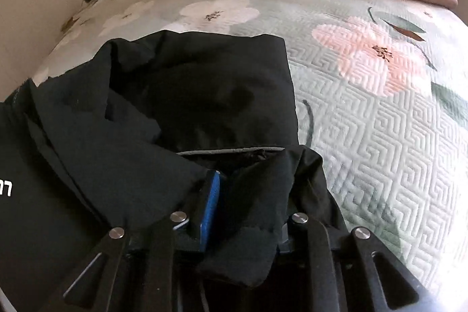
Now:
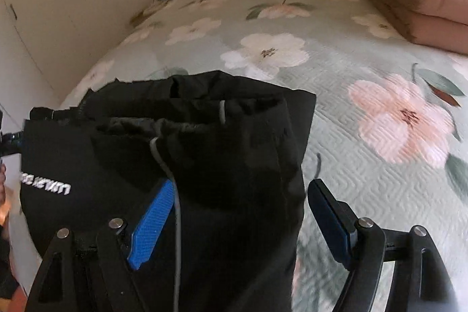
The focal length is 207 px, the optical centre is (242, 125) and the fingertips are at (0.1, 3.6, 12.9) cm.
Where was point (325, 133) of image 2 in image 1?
[304, 79]
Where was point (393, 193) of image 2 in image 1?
[397, 127]
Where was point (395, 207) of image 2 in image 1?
[404, 140]
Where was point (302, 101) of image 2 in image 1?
[270, 44]
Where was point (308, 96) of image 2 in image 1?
[274, 39]
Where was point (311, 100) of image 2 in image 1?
[279, 43]
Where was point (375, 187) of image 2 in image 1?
[377, 124]
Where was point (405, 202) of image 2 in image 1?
[412, 133]
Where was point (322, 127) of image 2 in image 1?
[298, 73]
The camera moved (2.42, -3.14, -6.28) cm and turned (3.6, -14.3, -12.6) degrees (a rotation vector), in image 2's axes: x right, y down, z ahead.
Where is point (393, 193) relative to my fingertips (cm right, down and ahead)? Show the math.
In image 1: (397, 127)
Lens distortion: significant, but it mostly cancels in the depth
Without the rotation = (397, 127) rotated by (-3.6, 14.3, 12.6) degrees = (493, 193)
Disparity in x = 493 - 393 = 100 px
Pixels from centre = 493 - 242 = 251 px
Depth = (focal length · move right - pixels from centre · move ahead) / disparity = (207 · 2.42 - 251 · (-6.28)) / 100 = (500.94 - (-1576.28)) / 100 = 2077.22 / 100 = 20.8 cm
Right of the camera ≈ 19.7 cm
Down from the camera ≈ 8.9 cm
Offset = (right, down, depth) - fingertips = (19.7, 8.9, 20.8) - (0.1, 3.6, 12.9) = (19.6, 5.3, 7.9) cm
Would closing now pinch that exact spot? no
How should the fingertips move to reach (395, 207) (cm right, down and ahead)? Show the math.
In image 1: (404, 140)
Lens distortion: significant, but it mostly cancels in the depth
Without the rotation = (404, 140) rotated by (-3.6, 14.3, 12.6) degrees = (501, 212)
Disparity in x = 501 - 395 = 106 px
Pixels from centre = 501 - 242 = 259 px
Depth = (focal length · move right - pixels from centre · move ahead) / disparity = (207 · 2.42 - 259 · (-6.28)) / 106 = (500.94 - (-1626.52)) / 106 = 2127.46 / 106 = 20.1 cm
Right of the camera ≈ 20.1 cm
Down from the camera ≈ 10.7 cm
Offset = (right, down, depth) - fingertips = (20.1, 10.7, 20.1) - (0.1, 3.6, 12.9) = (20.0, 7.1, 7.2) cm
Would closing now pinch that exact spot? no
